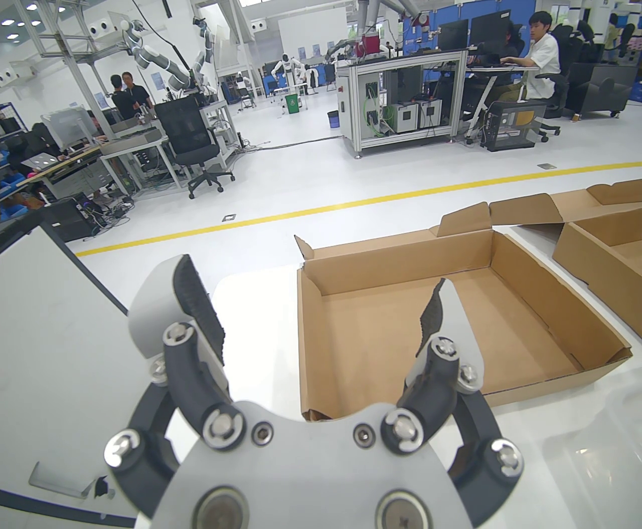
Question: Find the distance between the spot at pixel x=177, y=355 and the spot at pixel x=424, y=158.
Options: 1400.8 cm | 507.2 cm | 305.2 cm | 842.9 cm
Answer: 305.2 cm

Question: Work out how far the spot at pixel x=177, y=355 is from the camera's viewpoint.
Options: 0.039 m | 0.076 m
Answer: 0.076 m

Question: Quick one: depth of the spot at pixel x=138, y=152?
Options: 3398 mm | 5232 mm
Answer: 3398 mm

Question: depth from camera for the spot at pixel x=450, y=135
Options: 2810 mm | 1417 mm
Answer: 2810 mm

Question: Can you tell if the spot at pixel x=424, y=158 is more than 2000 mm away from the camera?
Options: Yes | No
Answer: Yes

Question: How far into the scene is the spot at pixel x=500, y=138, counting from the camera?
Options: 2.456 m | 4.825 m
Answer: 2.456 m

